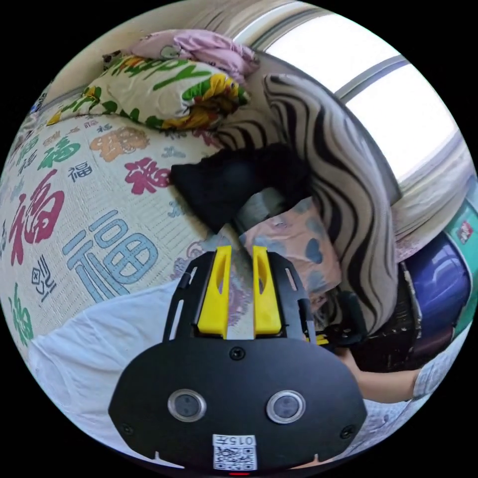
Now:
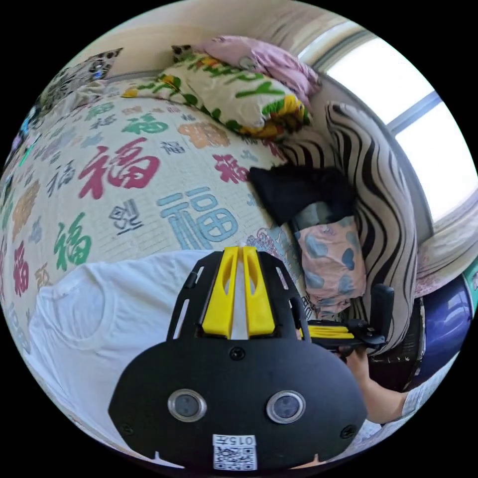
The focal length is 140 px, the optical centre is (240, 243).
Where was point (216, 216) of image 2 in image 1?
[127, 247]
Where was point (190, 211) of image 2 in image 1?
[96, 251]
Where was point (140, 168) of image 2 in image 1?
[47, 211]
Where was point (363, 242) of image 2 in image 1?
[328, 224]
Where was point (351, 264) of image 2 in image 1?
[318, 256]
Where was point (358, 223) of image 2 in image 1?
[318, 204]
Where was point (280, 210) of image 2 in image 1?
[213, 212]
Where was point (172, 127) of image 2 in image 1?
[84, 146]
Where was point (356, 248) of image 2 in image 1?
[321, 234]
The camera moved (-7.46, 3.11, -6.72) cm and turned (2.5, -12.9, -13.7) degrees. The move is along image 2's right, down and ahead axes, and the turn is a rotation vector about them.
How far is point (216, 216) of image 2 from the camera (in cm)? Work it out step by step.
In image 1: (127, 247)
Lens distortion: too large to triangulate
Estimated depth ~ 26.3 cm
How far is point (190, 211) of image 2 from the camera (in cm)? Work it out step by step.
In image 1: (96, 251)
Lens distortion: too large to triangulate
Estimated depth ~ 24.0 cm
